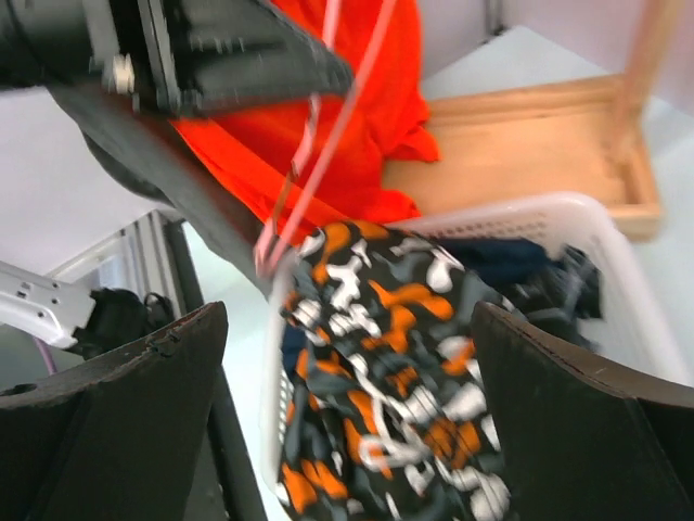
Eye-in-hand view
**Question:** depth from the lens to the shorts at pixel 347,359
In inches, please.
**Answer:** 13.8 inches.

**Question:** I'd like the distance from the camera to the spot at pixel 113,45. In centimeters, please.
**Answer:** 16.4 centimeters.

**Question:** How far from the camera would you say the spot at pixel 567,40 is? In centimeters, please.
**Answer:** 67.7 centimeters.

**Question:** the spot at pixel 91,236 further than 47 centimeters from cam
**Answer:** Yes.

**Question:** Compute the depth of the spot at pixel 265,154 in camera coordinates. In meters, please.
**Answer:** 0.403 meters.

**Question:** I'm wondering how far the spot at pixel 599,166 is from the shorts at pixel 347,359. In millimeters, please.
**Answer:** 430 millimeters.

